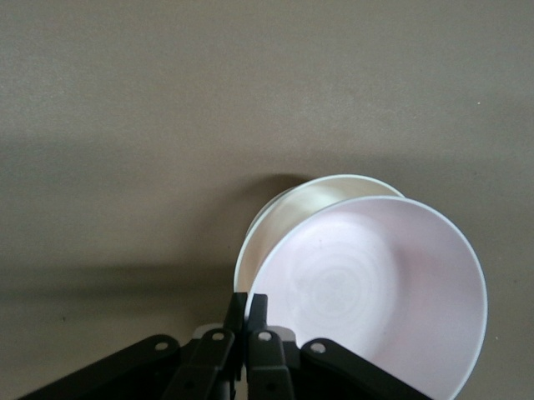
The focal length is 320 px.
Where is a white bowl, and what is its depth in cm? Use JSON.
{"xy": [299, 205], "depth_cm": 19.3}
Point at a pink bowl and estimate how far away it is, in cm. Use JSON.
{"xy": [375, 292], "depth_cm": 18.8}
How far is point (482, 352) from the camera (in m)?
0.276
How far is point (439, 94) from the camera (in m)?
0.223
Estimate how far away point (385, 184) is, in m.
0.216
